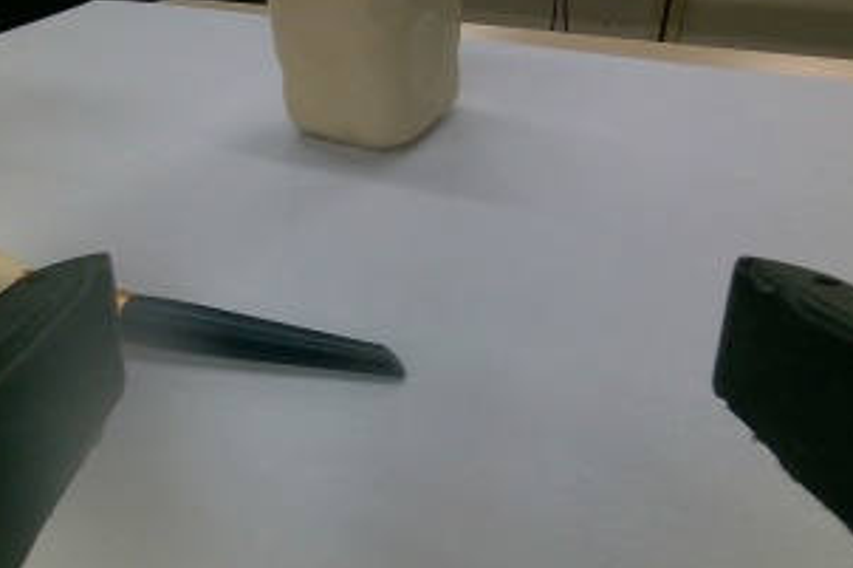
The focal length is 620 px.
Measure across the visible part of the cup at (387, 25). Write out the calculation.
Real size ~ 9.6 cm
Opposite edges: (272, 25), (458, 25)
Size in pixels = 458 - 272 = 186 px
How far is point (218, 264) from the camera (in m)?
0.256
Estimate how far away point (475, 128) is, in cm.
33.8
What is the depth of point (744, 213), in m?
0.254
